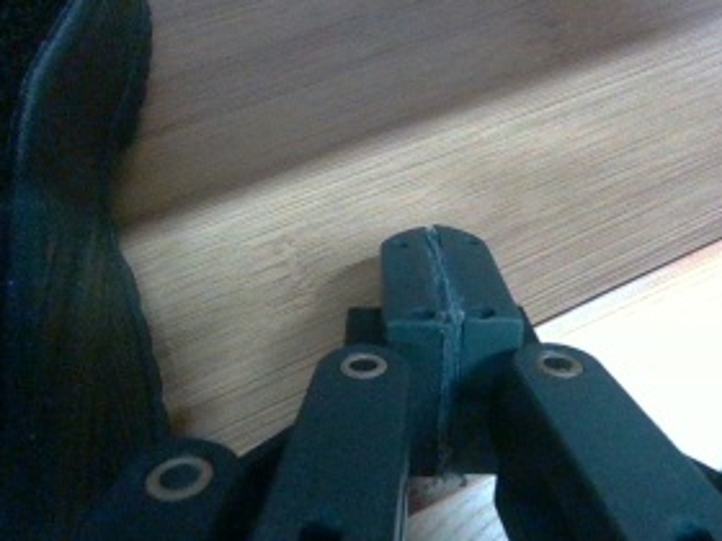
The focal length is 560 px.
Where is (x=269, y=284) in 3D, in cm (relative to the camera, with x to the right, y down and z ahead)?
(-1.9, 0.3, 12.0)

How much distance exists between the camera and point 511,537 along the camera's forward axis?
74mm

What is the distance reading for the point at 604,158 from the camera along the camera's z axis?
13.1 centimetres

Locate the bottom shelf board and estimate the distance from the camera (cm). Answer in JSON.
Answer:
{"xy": [475, 117], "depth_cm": 13.9}

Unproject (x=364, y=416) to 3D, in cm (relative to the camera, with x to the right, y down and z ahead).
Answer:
(0.0, 1.6, 6.3)

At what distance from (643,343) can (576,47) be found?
0.276 feet

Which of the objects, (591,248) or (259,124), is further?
(259,124)

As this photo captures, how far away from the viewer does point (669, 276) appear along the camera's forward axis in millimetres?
116

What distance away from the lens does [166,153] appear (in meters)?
0.139

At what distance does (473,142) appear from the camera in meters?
0.135

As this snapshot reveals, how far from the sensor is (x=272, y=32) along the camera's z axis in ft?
0.516

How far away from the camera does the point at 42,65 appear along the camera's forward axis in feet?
0.334

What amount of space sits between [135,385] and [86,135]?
0.058m

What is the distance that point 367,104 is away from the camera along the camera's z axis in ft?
0.467

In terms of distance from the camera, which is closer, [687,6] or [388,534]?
[388,534]

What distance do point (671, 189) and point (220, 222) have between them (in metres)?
0.104

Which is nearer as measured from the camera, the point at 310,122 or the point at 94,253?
the point at 94,253

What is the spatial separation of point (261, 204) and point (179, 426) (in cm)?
5.1
